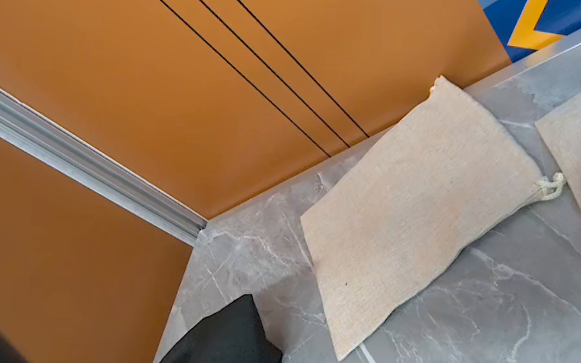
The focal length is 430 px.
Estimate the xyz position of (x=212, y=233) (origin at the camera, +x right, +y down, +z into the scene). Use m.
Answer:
(-0.131, 0.088, 0.784)

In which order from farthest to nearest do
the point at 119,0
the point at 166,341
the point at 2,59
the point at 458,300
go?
1. the point at 166,341
2. the point at 2,59
3. the point at 119,0
4. the point at 458,300

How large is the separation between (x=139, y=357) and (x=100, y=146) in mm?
320

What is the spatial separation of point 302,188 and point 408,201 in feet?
0.702

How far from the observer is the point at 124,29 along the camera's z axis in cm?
55.0

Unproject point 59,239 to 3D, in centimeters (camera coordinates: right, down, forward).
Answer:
(-35.0, 8.8, 72.0)

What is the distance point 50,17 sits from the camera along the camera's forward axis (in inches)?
22.08

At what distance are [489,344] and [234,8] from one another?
1.317 ft

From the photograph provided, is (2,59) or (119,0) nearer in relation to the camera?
(119,0)

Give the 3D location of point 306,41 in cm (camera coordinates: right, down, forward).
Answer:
(2.2, -14.5, 50.5)

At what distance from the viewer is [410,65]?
0.495m

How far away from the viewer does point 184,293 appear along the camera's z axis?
73.9cm

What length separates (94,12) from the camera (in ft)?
1.773

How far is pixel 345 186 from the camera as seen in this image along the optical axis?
1.762 ft

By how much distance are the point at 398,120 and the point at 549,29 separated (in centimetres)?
19.4

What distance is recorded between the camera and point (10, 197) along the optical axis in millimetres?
699

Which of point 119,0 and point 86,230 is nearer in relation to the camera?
point 119,0

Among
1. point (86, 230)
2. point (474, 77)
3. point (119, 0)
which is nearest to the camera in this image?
point (474, 77)

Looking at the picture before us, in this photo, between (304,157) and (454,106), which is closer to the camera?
(454,106)

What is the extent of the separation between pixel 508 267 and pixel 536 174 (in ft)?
0.244

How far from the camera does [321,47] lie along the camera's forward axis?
506 mm

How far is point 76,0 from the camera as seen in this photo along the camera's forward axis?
534 millimetres

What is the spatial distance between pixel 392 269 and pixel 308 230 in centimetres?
16.6
